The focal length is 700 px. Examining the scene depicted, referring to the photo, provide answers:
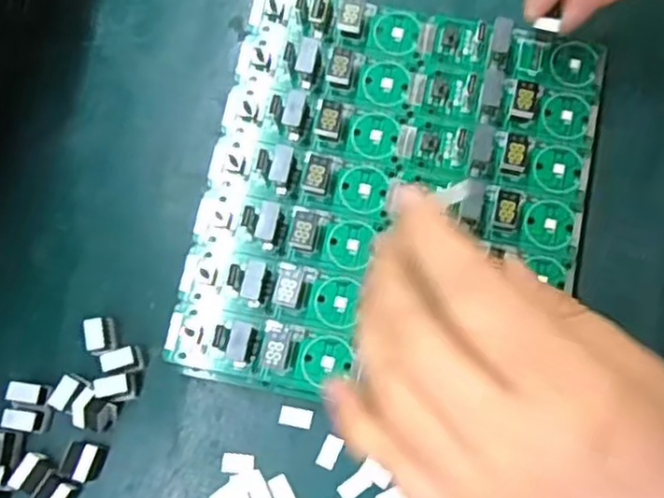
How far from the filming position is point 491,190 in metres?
0.257

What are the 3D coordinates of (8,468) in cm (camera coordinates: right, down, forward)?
(-11.4, 7.8, 25.1)

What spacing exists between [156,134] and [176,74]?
0.088ft

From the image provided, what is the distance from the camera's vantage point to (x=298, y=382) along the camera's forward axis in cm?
24.5

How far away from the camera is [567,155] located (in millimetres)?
259

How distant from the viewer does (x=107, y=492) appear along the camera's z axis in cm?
25.5

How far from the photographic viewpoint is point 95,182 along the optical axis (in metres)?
0.287

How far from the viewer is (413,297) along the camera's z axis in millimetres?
189

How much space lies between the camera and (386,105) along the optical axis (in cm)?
26.9

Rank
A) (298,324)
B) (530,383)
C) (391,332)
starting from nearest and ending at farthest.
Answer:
1. (530,383)
2. (391,332)
3. (298,324)

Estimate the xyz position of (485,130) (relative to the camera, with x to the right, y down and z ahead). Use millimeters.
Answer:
(58, -44, 263)

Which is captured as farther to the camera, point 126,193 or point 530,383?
point 126,193

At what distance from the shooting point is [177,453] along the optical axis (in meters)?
0.257

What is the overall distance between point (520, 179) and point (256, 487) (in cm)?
14.8

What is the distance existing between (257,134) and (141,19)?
0.081 meters

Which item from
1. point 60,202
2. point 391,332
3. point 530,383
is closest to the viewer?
point 530,383

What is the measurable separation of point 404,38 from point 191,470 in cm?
18.1

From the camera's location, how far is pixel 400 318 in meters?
0.193

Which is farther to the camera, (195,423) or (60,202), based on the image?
(60,202)

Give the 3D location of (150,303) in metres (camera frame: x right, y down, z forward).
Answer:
(-0.069, 0.021, 0.273)

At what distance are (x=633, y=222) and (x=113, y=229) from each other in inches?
8.06

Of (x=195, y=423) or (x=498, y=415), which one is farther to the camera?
(x=195, y=423)

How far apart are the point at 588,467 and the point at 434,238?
6.8cm
